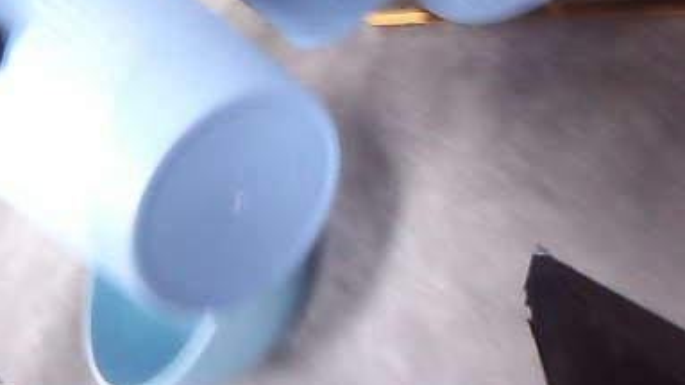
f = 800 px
How much further along its pointing direction must the tool tip go to reach the level of the cup located at column 145, row 151, in mm? A rough figure will do. Tell me briefly.
Something like 65 mm.
gripper has to go right for the cup located at column 145, row 151?
Nope
